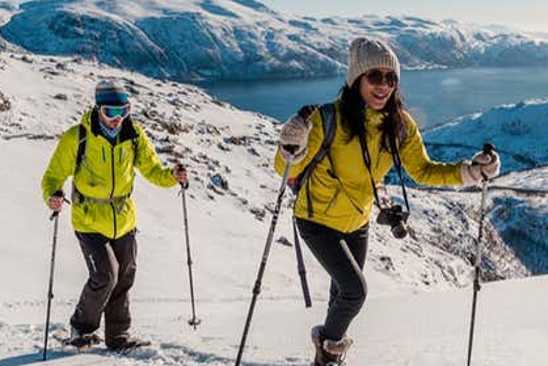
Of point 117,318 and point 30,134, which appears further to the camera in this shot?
point 30,134

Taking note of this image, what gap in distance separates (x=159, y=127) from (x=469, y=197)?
86.7 feet

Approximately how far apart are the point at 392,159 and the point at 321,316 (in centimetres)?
376

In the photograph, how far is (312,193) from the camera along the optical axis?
481 cm

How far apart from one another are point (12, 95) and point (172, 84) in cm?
2498

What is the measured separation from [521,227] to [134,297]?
3918 centimetres

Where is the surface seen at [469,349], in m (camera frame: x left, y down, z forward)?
(-1.83, 1.55, 5.21)

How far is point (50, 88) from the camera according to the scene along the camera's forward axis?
34.0 metres

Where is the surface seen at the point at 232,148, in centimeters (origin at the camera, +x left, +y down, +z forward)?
(260, -217, 3582)

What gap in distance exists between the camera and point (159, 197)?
22.4 meters

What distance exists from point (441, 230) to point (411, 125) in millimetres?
34276

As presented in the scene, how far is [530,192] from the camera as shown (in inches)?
1913

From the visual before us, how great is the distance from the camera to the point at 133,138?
6.60m

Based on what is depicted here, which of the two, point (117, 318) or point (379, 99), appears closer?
point (379, 99)

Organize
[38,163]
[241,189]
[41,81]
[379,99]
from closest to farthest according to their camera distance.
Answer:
[379,99], [38,163], [241,189], [41,81]

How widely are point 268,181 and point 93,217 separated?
25.8 metres

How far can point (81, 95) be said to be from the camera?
33740 millimetres

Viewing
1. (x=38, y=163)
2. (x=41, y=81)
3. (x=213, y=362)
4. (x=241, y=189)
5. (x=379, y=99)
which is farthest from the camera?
(x=41, y=81)

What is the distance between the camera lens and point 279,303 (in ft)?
50.8

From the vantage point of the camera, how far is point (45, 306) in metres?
10.4

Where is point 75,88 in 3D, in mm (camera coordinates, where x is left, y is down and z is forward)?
(12204, -5823, 35007)

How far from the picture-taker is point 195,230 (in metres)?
20.8
